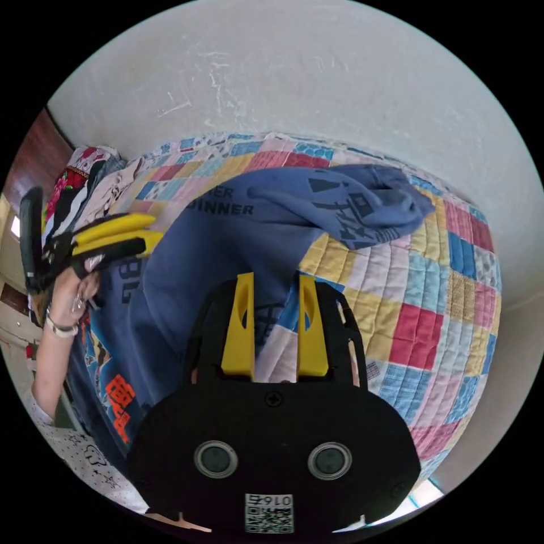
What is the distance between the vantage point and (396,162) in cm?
19.0

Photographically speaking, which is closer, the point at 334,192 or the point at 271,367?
the point at 271,367

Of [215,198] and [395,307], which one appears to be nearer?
[395,307]

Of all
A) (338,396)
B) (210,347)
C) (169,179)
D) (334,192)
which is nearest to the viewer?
(338,396)

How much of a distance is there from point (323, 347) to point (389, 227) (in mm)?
181

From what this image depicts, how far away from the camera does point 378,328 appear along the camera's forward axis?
0.136m

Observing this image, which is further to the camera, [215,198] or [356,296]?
[215,198]

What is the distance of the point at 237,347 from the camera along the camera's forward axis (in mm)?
67

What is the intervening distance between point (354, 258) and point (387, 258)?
0.043m

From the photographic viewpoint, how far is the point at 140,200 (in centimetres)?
30.6

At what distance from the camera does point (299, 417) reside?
3.9 cm

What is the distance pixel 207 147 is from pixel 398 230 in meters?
0.461

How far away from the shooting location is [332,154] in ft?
0.700

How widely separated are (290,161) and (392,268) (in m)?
0.221

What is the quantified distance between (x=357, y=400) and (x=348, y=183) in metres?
0.213

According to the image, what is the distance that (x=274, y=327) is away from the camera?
15.6 centimetres

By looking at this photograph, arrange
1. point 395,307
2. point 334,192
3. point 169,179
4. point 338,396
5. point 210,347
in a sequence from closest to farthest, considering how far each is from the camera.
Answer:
point 338,396 < point 210,347 < point 395,307 < point 334,192 < point 169,179

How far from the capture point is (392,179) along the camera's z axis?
0.568ft

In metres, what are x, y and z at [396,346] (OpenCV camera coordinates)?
(0.126, 0.072, 0.124)

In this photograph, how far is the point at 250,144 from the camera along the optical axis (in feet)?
0.857

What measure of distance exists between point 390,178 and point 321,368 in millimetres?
268

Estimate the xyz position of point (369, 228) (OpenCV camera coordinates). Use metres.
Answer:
(0.117, -0.058, 0.168)

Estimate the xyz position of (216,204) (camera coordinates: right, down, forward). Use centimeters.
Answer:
(-7.5, -9.3, 18.7)
